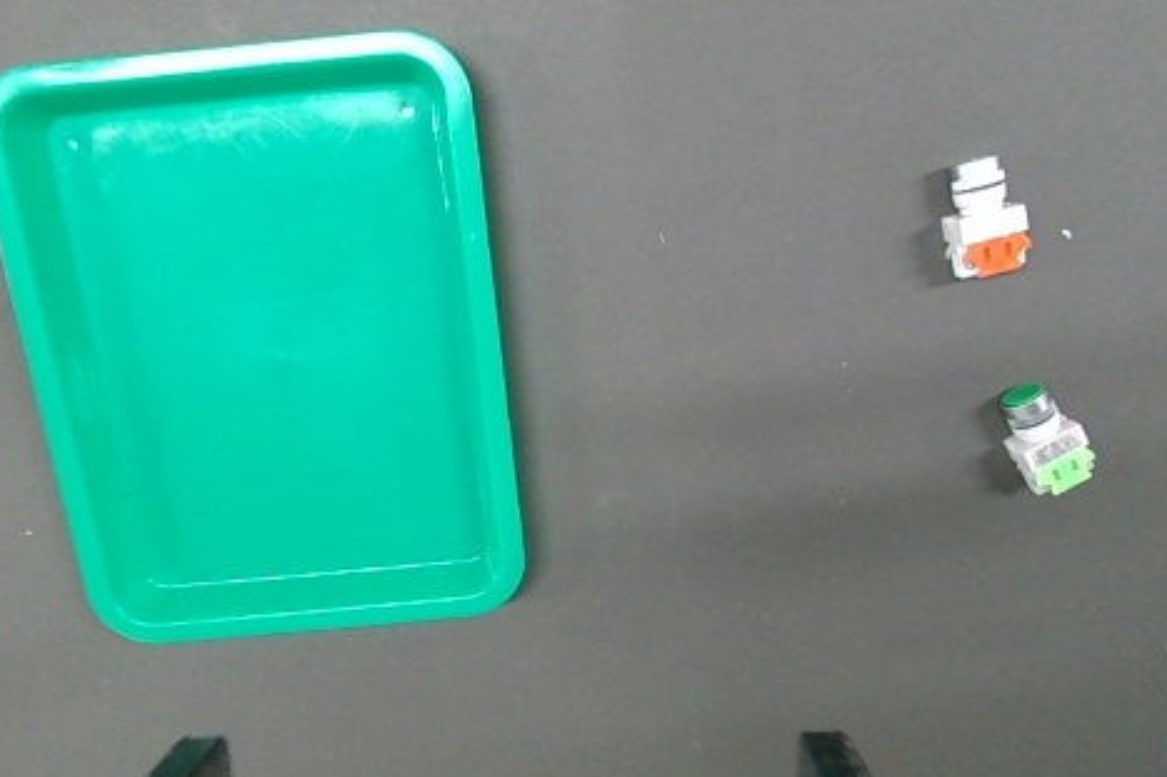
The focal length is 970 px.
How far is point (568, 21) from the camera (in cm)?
52.1
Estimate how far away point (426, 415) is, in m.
0.578
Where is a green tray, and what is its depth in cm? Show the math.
Pixel: (241, 233)
Edges: (216, 51), (281, 630)
Apparent span = √((281 − 216)² + (630 − 51)²) = 583 px
Physical span ≈ 33.0 cm
Depth = focal length × physical span ÷ apparent span = 970 × 33.0 ÷ 583 = 54.9 cm
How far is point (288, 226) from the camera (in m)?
0.548
